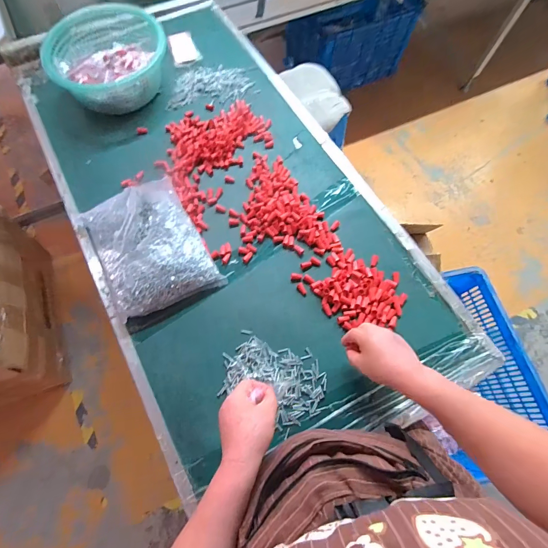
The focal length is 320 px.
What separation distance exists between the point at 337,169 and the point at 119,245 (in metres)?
0.498

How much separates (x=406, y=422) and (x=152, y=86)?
90.9 cm

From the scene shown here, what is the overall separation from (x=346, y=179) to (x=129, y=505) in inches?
51.63

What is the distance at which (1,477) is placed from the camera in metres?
0.992

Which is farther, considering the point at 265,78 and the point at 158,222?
the point at 265,78

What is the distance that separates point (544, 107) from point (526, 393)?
1.737 metres

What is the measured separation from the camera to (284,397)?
0.539 metres

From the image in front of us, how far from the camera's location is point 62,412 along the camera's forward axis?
1.117 m

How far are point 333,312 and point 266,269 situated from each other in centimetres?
15.6

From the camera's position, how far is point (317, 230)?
681 mm

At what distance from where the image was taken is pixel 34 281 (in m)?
1.159

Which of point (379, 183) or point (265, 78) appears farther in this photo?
point (379, 183)

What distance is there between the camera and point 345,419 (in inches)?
21.12

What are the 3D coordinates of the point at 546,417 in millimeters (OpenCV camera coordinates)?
(809, 435, 999)

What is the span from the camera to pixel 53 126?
745mm

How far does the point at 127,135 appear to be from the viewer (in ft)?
2.493

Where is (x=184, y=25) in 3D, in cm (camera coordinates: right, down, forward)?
(-25.8, -69.3, 93.5)

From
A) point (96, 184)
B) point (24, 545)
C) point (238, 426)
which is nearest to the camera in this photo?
point (238, 426)

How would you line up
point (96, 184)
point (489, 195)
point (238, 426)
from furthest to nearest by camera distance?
point (489, 195) > point (96, 184) > point (238, 426)

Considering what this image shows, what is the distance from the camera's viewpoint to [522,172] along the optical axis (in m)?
1.864

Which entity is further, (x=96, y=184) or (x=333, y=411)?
(x=96, y=184)

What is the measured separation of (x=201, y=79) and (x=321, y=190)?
1.454 feet

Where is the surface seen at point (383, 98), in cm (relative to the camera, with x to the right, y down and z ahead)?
(76.1, -123.9, 246.0)
